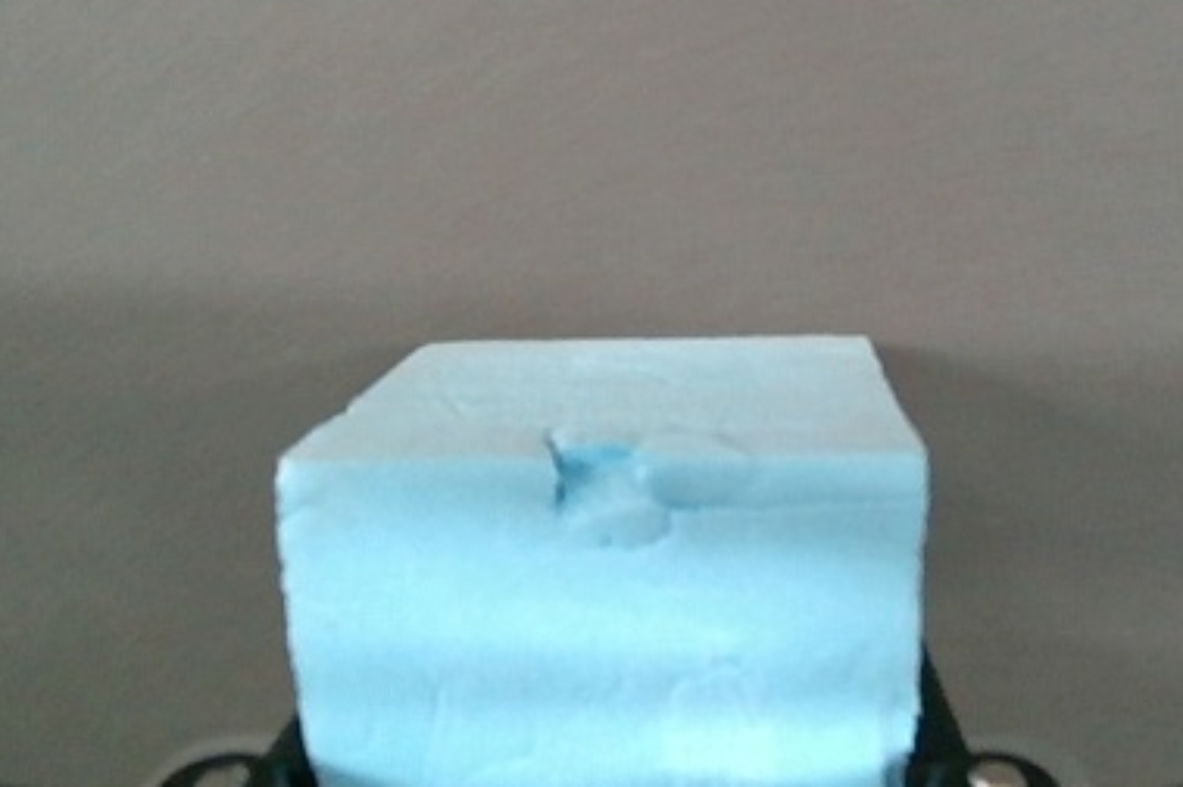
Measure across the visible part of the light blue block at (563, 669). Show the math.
True span ≈ 5.7 cm
Edges: (294, 669), (916, 669)
Span in pixels = 916 − 294 = 622 px
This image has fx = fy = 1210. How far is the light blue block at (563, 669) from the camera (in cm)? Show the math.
Distance from the camera = focal length × true span ÷ span in pixels = 1210 × 5.7 ÷ 622 = 11.1 cm
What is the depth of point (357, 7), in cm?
17.9
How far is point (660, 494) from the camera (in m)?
0.105
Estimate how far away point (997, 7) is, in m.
0.174
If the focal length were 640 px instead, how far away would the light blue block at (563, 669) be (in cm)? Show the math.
Distance from the camera = focal length × true span ÷ span in pixels = 640 × 5.7 ÷ 622 = 5.9 cm
